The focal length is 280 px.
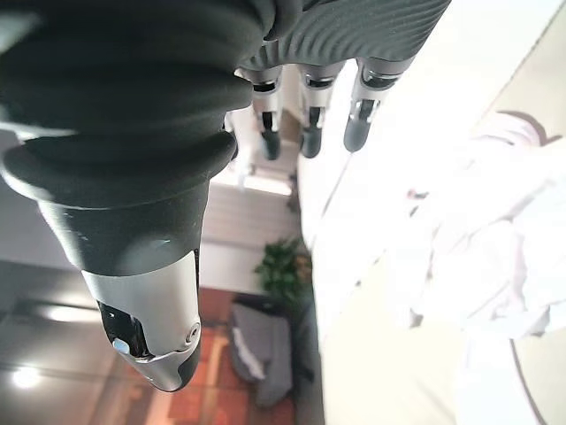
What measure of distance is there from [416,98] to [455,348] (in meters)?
0.490

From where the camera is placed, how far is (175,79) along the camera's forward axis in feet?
0.164

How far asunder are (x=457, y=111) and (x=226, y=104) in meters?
0.558

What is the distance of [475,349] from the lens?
0.380 metres

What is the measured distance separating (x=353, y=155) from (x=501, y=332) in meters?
0.648

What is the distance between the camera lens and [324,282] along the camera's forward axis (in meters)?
0.995

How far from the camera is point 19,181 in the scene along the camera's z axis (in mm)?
50

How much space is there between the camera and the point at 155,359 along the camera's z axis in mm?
141

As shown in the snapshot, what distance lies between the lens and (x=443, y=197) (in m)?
0.420

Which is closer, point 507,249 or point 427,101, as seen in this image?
point 507,249

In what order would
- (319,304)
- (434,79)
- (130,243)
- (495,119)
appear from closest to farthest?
(130,243) → (495,119) → (434,79) → (319,304)

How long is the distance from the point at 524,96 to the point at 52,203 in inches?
20.33

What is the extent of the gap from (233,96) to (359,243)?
2.457 feet

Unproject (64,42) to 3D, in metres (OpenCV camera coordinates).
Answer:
(-0.031, -0.027, 0.041)

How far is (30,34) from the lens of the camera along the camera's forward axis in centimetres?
4.0

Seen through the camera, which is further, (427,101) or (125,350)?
(427,101)

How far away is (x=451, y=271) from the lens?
41.4 centimetres

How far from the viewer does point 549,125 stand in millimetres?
328

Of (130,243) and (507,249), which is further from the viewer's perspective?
(507,249)

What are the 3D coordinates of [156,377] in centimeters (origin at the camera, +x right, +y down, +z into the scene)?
(-6.9, 9.2, 16.8)

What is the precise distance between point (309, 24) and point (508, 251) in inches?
15.50

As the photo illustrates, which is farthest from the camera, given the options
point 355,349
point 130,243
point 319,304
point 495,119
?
point 319,304

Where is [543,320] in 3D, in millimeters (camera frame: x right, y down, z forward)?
(305, 106, 306)
